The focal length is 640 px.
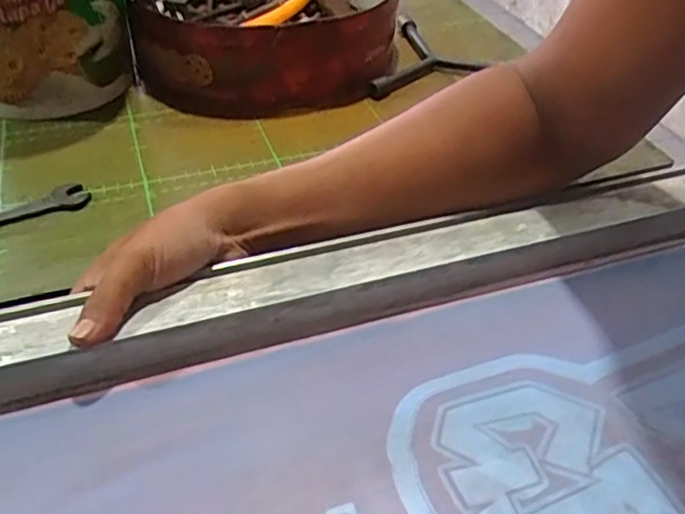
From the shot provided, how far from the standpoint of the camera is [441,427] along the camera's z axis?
1.067ft

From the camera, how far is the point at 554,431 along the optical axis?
12.89 inches

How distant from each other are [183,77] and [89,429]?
0.329 metres

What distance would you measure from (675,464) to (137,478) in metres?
0.256

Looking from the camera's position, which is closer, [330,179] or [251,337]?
[251,337]

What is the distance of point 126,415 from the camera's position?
0.321 meters

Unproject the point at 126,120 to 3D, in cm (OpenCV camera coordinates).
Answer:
(-18.2, -11.6, 53.3)

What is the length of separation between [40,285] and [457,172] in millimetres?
268

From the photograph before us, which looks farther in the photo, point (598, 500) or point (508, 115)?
point (508, 115)

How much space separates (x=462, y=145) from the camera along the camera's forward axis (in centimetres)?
40.2

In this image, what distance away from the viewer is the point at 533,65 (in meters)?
0.389

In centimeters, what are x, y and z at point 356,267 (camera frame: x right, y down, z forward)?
(0.8, 0.6, 37.1)

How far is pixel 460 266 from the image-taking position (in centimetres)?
38.4

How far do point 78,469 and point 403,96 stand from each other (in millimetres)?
414

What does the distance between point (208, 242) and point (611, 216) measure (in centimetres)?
25.3

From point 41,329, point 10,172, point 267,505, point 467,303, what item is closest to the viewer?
point 267,505

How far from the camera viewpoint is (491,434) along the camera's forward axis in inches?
12.81

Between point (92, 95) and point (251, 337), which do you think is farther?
point (92, 95)

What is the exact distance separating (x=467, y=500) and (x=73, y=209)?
1.054 ft

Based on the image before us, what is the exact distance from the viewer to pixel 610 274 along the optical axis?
41.6 centimetres

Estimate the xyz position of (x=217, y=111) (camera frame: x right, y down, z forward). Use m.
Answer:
(-0.107, -0.125, 0.547)

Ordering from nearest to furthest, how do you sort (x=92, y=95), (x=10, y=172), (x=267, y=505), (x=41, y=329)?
(x=267, y=505)
(x=41, y=329)
(x=10, y=172)
(x=92, y=95)

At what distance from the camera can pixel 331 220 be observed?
399 mm
